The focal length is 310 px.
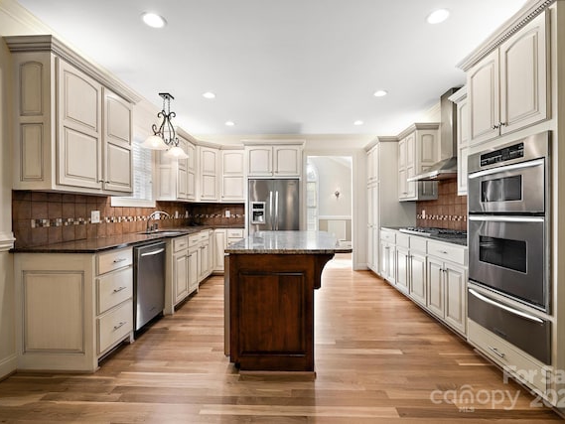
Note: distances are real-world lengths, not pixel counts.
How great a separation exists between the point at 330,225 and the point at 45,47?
28.5 ft

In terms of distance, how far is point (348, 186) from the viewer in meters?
10.4

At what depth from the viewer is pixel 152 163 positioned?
4.60 meters

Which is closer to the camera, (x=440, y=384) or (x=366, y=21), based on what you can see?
(x=440, y=384)

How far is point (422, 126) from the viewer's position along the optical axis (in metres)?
4.40

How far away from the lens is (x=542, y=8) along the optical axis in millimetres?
1785

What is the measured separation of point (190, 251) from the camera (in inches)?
167

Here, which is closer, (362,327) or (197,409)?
(197,409)

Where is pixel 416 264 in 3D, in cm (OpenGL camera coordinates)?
(161, -63, -374)

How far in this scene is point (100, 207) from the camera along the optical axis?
132 inches

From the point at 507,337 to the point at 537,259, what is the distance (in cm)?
61

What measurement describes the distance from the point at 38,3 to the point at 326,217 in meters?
8.60

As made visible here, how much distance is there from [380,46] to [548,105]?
159cm

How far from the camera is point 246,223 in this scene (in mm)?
5508

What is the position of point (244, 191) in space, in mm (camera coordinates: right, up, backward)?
(-675, 376, -5642)

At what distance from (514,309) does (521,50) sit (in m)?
1.65

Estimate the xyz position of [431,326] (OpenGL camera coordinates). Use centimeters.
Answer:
(154, -118, -322)

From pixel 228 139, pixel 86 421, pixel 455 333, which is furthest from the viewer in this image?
pixel 228 139

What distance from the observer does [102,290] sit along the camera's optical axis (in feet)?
7.91

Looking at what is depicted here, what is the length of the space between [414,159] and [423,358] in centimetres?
289

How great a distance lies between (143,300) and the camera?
10.1ft

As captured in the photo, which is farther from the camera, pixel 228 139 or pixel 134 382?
pixel 228 139

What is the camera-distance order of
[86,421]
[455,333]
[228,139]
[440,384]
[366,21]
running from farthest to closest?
[228,139]
[455,333]
[366,21]
[440,384]
[86,421]
